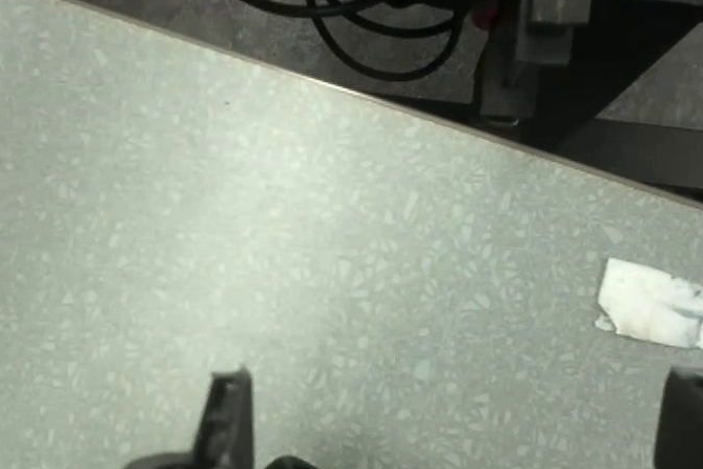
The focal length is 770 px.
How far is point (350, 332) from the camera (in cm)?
28.9
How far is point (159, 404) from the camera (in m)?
0.299
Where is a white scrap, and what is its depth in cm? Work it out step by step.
Location: (658, 307)
Edge pixels: (647, 341), (667, 273)
Apparent size = sqrt((667 - 647)^2 + (341 - 273)^2) = 71 px
True size: about 2.5 cm
Depth = focal length * true size / apparent size = 770 * 2.5 / 71 = 27.1 cm
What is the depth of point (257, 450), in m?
0.295
